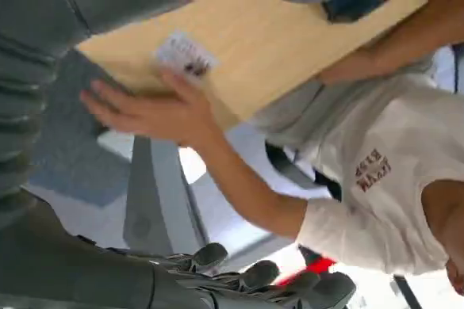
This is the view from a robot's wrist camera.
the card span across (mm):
50
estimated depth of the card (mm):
472
